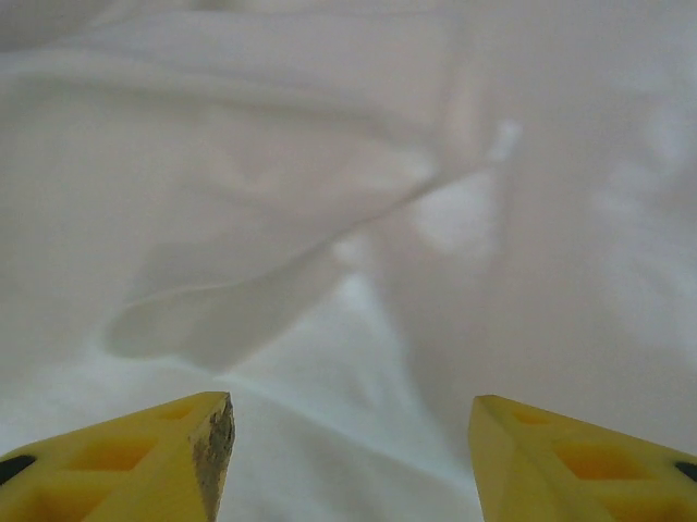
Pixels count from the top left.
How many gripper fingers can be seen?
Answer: Two
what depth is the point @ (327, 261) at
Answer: Roughly 149 millimeters
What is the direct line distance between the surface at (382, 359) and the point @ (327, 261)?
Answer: Roughly 38 millimeters
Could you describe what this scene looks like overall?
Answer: A pale, whitish cloth with soft folds and creases fills the view, looking slightly blurry. Two yellow gripper fingers reach in from the bottom left and bottom right corners, with an open gap between them.
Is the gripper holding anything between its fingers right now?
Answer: No, nothing is held between them
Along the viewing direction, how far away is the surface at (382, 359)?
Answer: Roughly 144 millimeters
